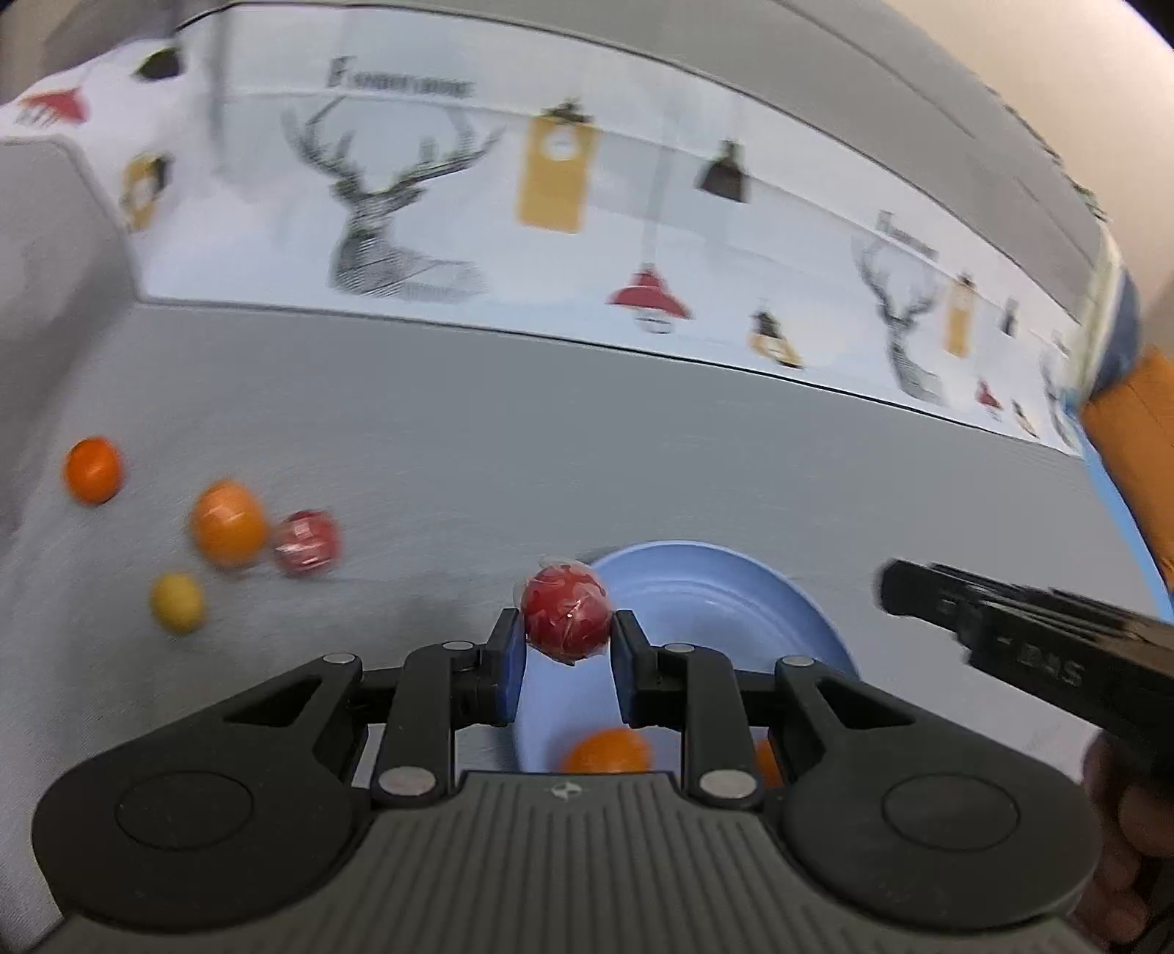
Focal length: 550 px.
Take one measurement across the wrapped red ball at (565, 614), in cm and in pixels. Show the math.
Actual size ≈ 3.0 cm
Edges: (548, 563), (582, 660)
Size in pixels = √((582 - 548)² + (660 - 563)²) = 103 px
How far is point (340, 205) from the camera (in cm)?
39.1
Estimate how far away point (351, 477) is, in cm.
28.4
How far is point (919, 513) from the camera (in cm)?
43.8
